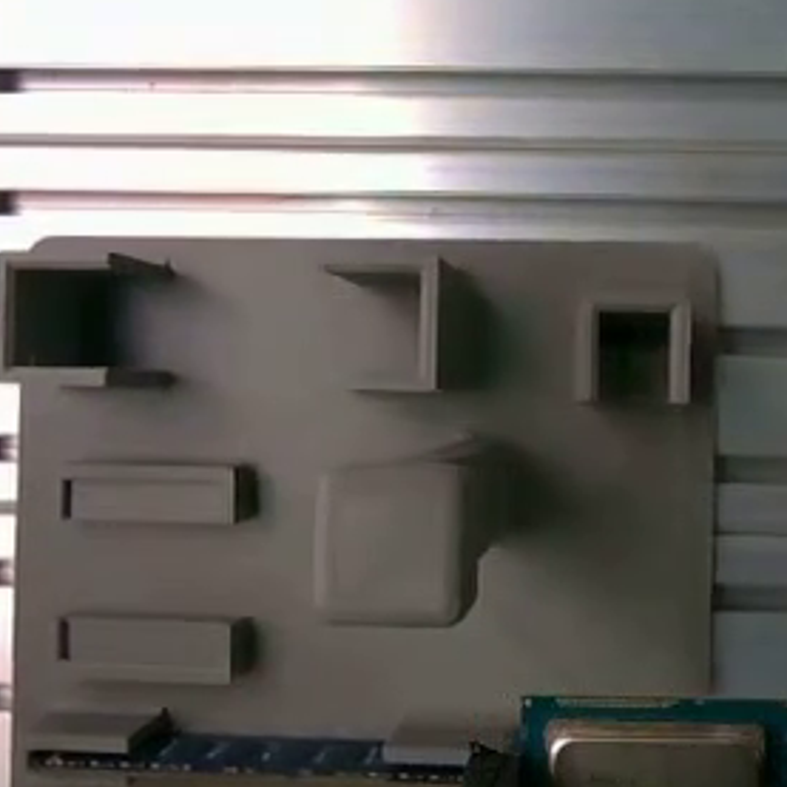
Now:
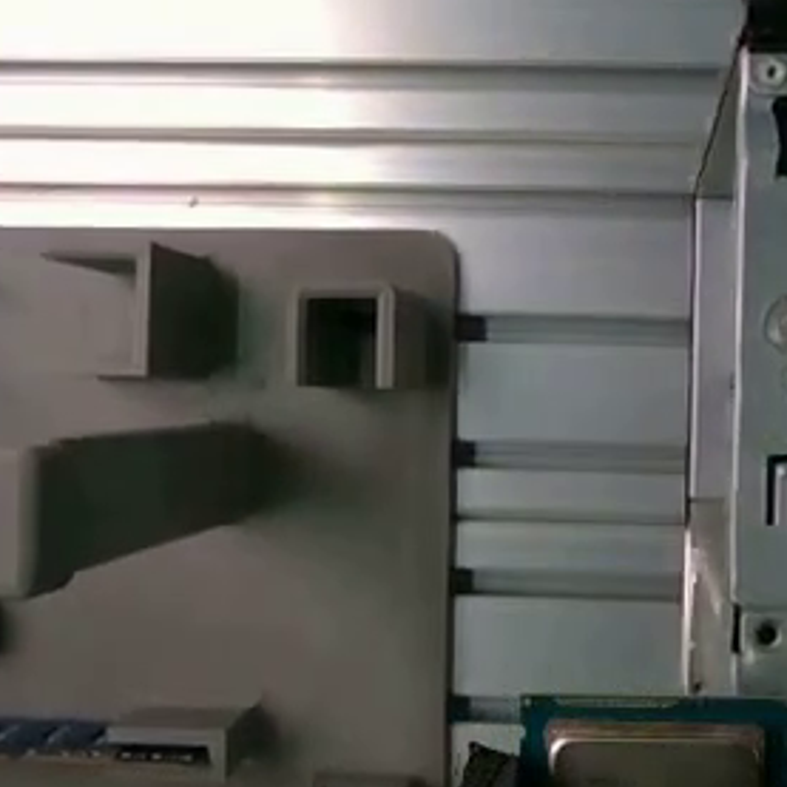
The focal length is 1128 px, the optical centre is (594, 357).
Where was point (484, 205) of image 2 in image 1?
[737, 218]
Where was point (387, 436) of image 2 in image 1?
[649, 451]
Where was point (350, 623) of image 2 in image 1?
[612, 640]
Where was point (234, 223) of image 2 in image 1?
[480, 234]
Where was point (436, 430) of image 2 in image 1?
[699, 445]
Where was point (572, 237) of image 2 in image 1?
out of view
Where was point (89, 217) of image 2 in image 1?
[336, 228]
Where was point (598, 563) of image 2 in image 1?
out of view
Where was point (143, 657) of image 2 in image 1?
[399, 675]
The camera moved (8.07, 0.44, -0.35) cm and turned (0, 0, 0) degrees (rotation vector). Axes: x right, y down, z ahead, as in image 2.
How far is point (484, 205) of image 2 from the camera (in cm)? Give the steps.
In image 1: (737, 218)
Lens distortion: small
Corrected for the turn = (737, 218) rotated by (0, 0, 0) degrees = (737, 218)
Disparity in x = 737 - 484 = 253 px
Pixels from centre = 737 - 594 = 143 px
Depth = (focal length × move right - pixels from centre × move ahead) / disparity = (1128 × 8.07 - 143 × (-0.35)) / 253 = (9102.96 - (-50.05)) / 253 = 9153.01 / 253 = 36.2 cm
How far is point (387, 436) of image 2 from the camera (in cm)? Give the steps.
In image 1: (649, 451)
Lens distortion: small
Corrected for the turn = (649, 451) rotated by (0, 0, 0) degrees = (649, 451)
Disparity in x = 649 - 387 = 262 px
Pixels from centre = 649 - 594 = 55 px
Depth = (focal length × move right - pixels from centre × move ahead) / disparity = (1128 × 8.07 - 55 × (-0.35)) / 262 = (9102.96 - (-19.25)) / 262 = 9122.21 / 262 = 34.8 cm
